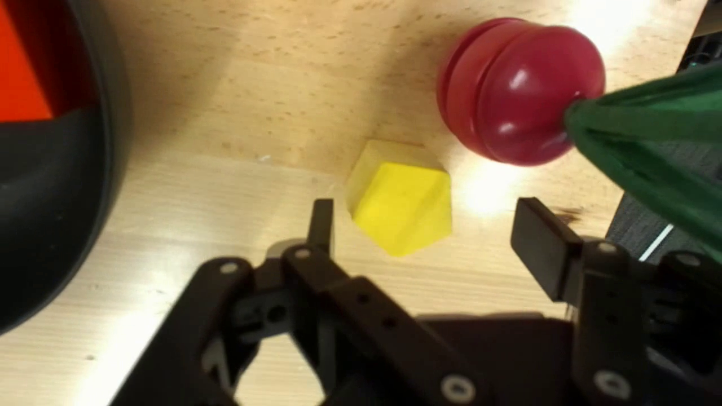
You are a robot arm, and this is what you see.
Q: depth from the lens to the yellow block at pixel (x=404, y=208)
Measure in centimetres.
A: Looks like 16.6 cm.
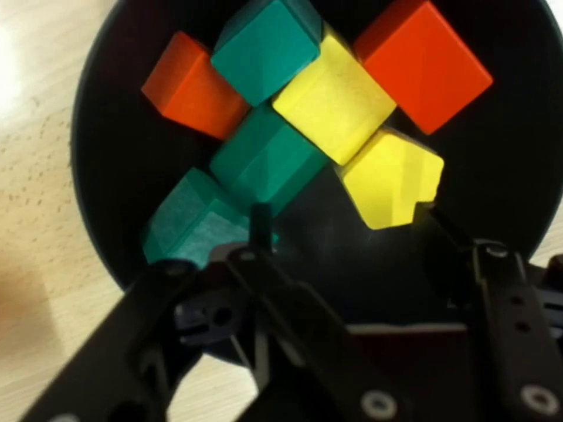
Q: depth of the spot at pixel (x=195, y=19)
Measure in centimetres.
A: Looks like 17.2 cm.
